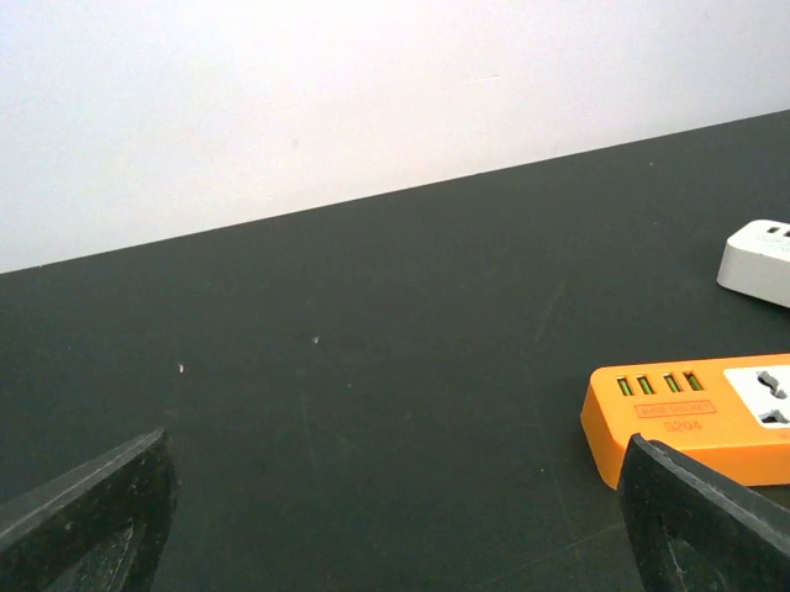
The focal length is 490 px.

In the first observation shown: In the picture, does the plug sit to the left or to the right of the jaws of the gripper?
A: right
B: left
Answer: A: right
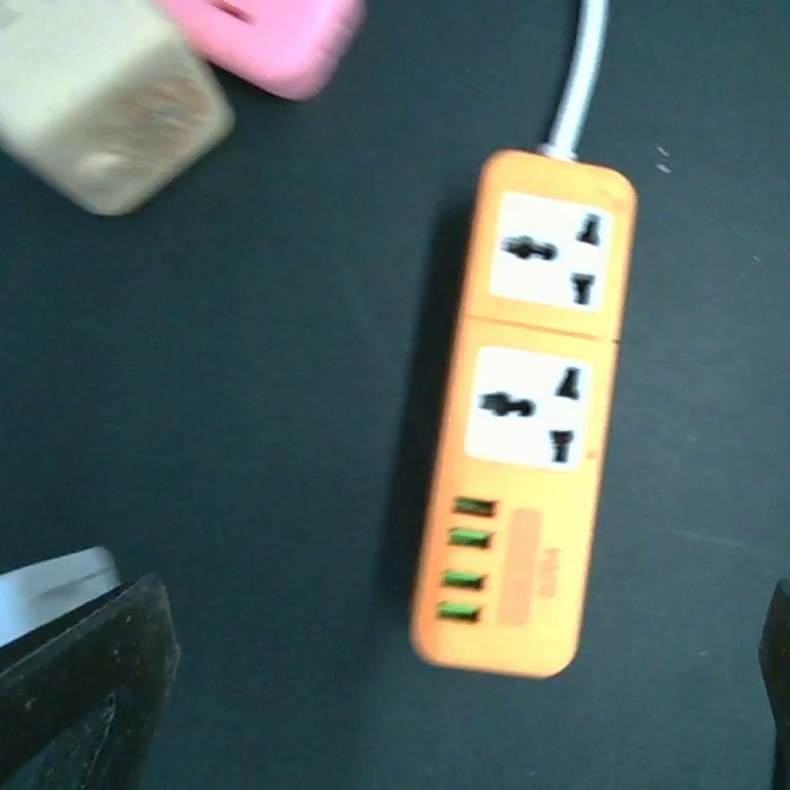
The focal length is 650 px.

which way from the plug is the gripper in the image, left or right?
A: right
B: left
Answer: A: right
